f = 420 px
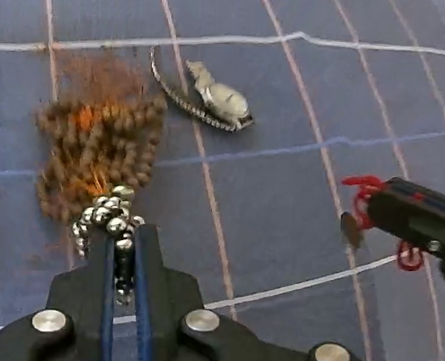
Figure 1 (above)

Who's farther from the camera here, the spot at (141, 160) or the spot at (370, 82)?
The spot at (370, 82).
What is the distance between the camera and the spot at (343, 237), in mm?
Approximately 287 mm.
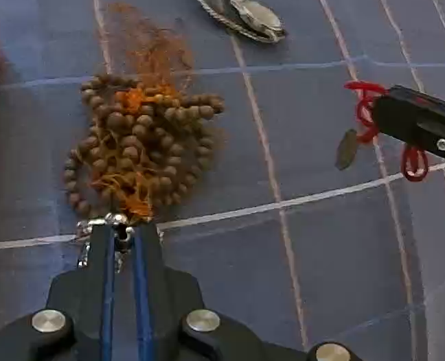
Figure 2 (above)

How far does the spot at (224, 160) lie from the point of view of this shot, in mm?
Approximately 254 mm.
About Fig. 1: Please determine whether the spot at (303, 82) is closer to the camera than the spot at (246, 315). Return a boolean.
False
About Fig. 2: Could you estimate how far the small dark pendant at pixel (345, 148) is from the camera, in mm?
Approximately 227 mm.
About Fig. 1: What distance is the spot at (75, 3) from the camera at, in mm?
Approximately 278 mm.
